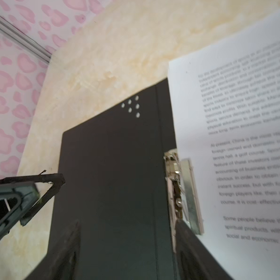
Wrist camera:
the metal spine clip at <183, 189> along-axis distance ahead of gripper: 6.8 cm
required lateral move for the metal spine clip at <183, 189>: right
